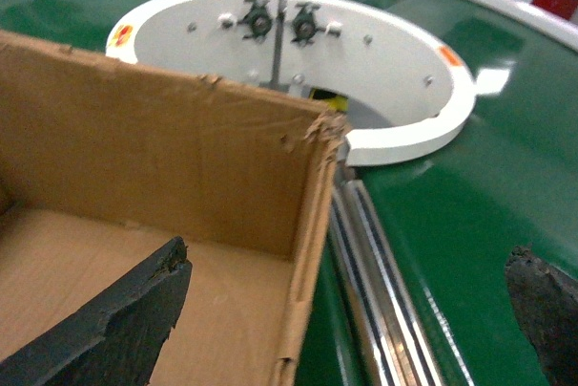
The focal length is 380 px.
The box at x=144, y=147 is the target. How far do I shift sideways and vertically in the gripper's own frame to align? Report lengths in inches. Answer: left: 6 and down: 3
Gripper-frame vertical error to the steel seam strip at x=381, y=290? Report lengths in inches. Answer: down: 10
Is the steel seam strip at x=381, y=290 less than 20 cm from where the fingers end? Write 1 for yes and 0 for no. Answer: 0
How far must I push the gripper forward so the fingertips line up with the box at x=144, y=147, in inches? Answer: 8
